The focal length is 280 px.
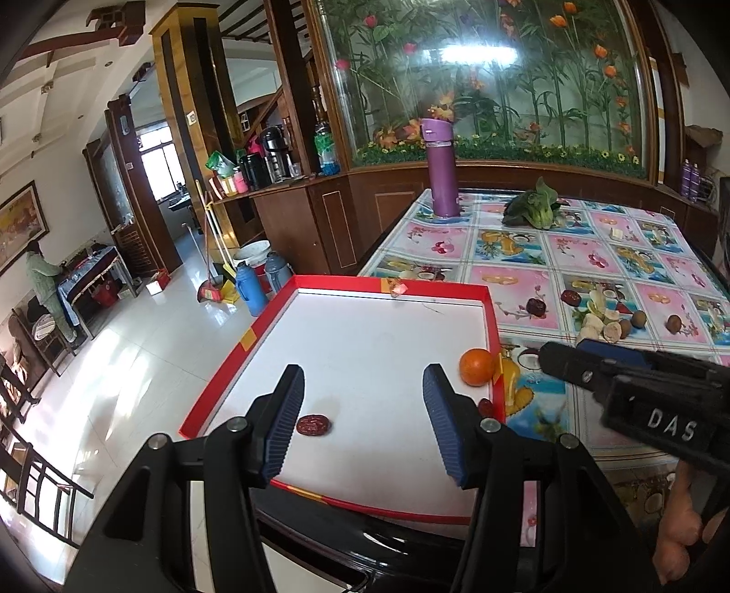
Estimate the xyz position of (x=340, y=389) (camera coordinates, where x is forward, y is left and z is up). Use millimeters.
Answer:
(253, 20, -83)

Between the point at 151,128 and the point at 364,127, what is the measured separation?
480.4 centimetres

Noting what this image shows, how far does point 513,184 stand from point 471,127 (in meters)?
0.361

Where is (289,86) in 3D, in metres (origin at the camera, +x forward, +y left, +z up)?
(1.211, 0.414, 1.213)

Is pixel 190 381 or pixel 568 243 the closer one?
pixel 568 243

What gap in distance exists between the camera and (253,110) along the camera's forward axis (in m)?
4.430

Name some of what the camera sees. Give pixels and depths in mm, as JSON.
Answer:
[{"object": "date", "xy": [313, 425], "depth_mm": 209}, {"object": "orange", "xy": [476, 366], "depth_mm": 221}, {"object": "tablecloth", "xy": [589, 256], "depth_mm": 367}, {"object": "red-rimmed tray", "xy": [347, 285], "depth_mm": 373}]

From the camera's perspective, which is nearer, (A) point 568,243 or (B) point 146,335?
(A) point 568,243

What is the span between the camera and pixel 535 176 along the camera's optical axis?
1.078 m

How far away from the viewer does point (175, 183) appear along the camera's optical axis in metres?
4.018

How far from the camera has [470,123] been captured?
1145 mm

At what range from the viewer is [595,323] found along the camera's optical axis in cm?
24.0

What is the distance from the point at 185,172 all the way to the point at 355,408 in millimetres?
2330

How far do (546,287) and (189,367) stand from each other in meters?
1.803

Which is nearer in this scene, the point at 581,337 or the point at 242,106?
the point at 581,337

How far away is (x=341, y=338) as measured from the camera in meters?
0.312

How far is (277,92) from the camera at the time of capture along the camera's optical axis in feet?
4.626

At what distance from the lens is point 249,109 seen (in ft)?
14.260
